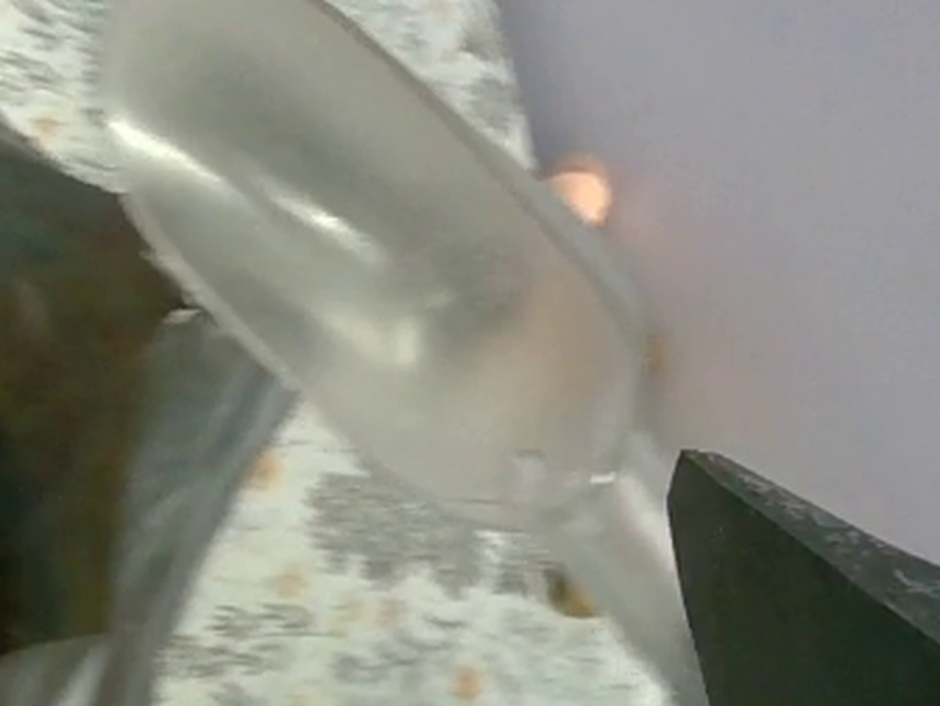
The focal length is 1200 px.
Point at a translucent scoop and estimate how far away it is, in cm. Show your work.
Pixel: (403, 274)
Endpoints: (341, 431), (550, 195)
Apparent span = √((550 - 341)² + (431 - 195)²) = 315 px
Actual span ≈ 5.5 cm
Depth = focal length × actual span / apparent span = 1200 × 5.5 / 315 = 21.0 cm
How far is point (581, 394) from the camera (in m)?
0.208
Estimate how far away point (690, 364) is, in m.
0.874
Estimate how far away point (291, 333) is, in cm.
21.0
